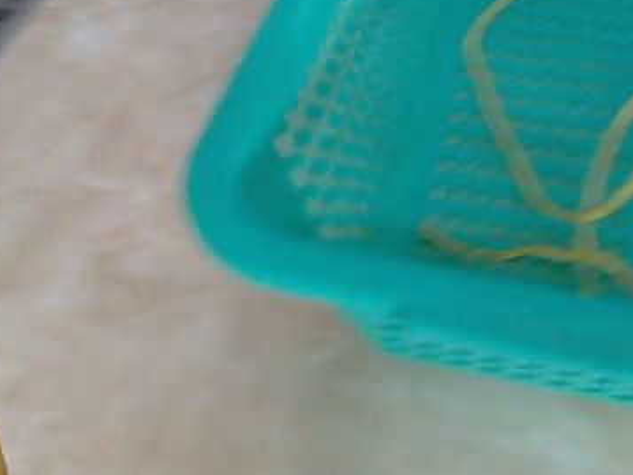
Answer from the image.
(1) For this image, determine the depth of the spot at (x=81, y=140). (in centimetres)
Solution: ~34 centimetres
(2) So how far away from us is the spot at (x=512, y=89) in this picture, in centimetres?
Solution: ~32 centimetres
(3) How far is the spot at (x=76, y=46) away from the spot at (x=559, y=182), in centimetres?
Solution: ~27 centimetres
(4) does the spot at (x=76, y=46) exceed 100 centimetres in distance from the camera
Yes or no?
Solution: no
